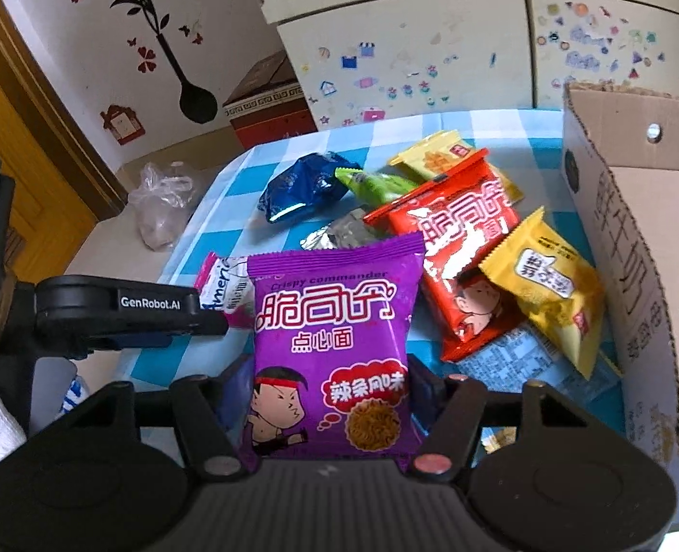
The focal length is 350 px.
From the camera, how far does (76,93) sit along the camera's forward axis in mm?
856

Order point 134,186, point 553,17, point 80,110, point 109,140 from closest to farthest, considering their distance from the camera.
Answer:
1. point 553,17
2. point 80,110
3. point 109,140
4. point 134,186

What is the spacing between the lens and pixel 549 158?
0.27 metres

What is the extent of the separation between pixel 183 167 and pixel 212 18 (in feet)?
1.33

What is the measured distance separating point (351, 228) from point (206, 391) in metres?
0.17

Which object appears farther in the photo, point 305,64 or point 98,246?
point 98,246

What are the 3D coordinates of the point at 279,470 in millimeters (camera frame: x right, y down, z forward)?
(-10, 33, 54)

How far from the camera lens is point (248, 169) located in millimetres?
410

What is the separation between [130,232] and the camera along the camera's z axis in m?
0.99

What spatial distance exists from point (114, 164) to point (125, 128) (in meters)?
0.17

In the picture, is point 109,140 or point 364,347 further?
point 109,140

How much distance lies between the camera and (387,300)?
0.13m

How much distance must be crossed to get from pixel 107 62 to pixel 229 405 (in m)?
1.18

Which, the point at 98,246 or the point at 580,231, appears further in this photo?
the point at 98,246

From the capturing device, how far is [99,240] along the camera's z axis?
105.0 centimetres

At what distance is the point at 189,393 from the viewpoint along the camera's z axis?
8.1 centimetres

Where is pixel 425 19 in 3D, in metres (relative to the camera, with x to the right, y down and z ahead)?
(0.088, -0.255, 0.283)

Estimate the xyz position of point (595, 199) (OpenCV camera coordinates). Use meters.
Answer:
(0.165, -0.049, 0.183)

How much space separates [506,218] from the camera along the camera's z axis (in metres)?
0.19

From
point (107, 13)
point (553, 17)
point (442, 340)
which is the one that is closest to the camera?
point (442, 340)

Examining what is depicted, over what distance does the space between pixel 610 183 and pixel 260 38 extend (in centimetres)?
86.6

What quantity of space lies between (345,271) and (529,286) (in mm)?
93

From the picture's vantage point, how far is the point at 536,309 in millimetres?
160
